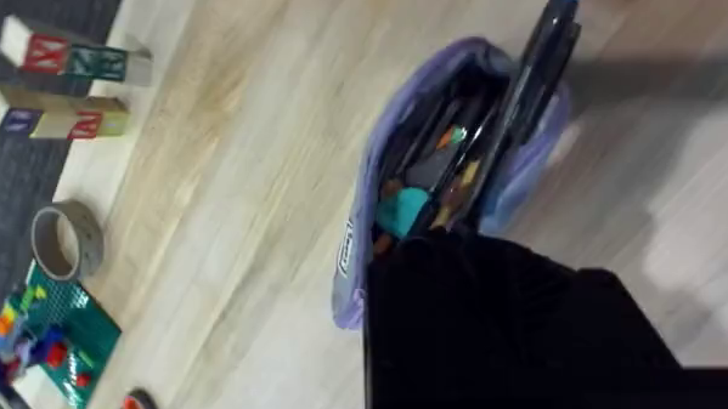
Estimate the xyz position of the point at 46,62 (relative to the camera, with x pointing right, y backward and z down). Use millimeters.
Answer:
(-256, -354, -115)

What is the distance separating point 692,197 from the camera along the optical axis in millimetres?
279

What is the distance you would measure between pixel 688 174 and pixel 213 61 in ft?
1.265

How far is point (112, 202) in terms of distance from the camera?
49.2 centimetres

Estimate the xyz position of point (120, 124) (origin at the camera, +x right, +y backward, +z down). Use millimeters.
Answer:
(-257, -463, -85)

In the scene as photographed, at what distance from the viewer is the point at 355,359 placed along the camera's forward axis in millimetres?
391

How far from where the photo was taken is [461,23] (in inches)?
12.69

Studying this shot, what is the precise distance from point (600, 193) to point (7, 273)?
7.169 ft

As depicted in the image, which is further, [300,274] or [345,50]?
[300,274]

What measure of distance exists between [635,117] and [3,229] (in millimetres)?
2174

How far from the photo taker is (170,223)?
460 mm

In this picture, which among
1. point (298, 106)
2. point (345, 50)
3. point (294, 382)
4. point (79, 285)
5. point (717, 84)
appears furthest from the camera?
point (79, 285)

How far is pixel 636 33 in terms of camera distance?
282mm

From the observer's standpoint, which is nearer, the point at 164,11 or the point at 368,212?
the point at 368,212

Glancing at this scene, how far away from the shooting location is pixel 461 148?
29.5cm

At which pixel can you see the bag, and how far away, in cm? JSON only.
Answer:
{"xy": [457, 170], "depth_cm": 29.5}

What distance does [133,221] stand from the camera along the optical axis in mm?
483

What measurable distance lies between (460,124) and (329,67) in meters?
0.129
